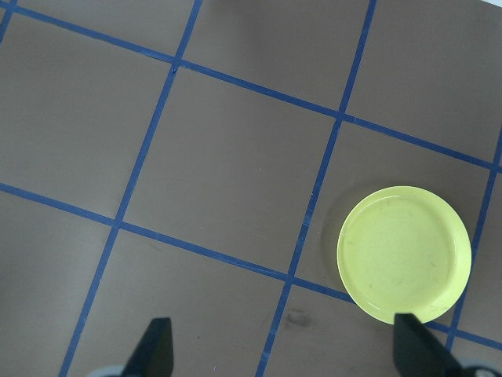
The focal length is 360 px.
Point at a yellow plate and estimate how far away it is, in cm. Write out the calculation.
Position in the image: (405, 253)
Endpoints: (336, 255), (471, 255)
Span in the image = 471 - 336 = 135 px
Real span ≈ 18.4 cm
Distance = focal length × real span / span in the image = 360 × 18.4 / 135 = 49.1 cm
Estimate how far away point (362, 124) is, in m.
0.512
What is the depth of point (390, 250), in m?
0.497
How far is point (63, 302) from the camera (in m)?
0.475
